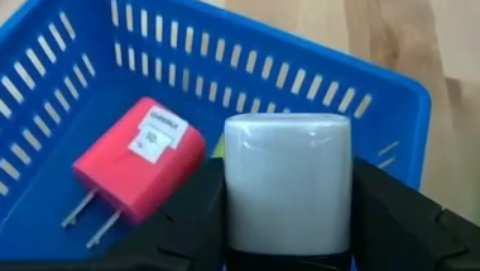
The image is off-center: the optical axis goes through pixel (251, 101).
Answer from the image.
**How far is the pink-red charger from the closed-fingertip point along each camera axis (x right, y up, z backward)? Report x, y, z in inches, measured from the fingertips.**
[-2.0, -0.1, -1.4]

